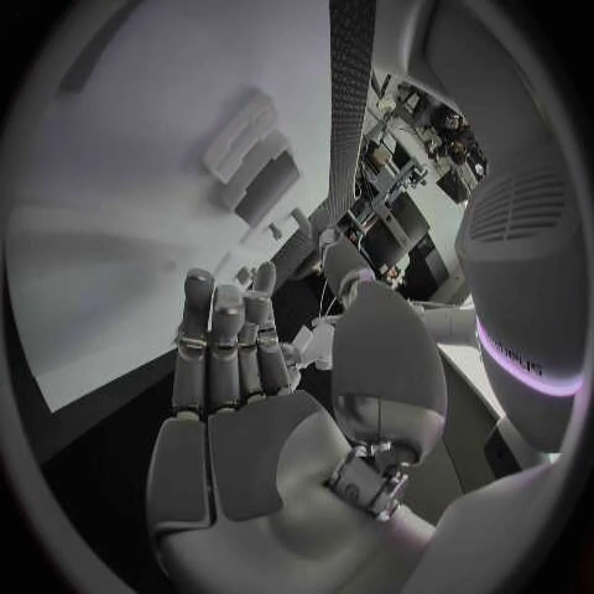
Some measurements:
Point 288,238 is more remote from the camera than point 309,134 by 20.9 centimetres.
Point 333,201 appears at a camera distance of 39.4 centimetres.
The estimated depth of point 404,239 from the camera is 102.0 centimetres.
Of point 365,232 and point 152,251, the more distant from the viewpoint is point 365,232.
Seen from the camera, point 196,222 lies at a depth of 12.4 centimetres.
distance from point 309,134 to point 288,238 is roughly 21.4 centimetres
